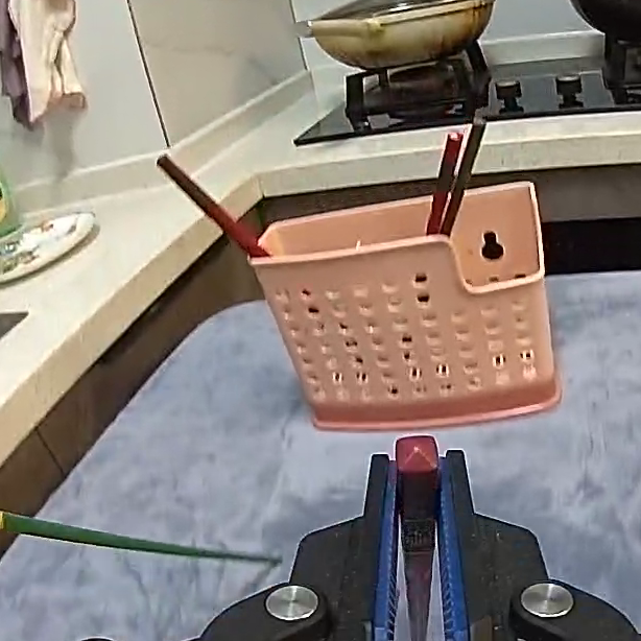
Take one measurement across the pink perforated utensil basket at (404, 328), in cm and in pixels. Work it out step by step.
Actual size ≈ 17.9 cm
Edges: (281, 336), (545, 294)
Size in pixels = √((545 − 281)² + (336 − 294)²) = 267 px
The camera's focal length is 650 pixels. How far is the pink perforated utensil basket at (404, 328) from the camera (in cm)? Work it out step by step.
Distance from the camera = focal length × actual size / size in pixels = 650 × 17.9 / 267 = 43.6 cm
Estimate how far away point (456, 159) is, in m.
0.332
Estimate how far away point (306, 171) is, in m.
0.881
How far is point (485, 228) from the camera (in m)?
0.433
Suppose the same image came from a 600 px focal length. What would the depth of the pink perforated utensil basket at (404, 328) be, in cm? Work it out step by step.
Distance from the camera = focal length × actual size / size in pixels = 600 × 17.9 / 267 = 40.2 cm
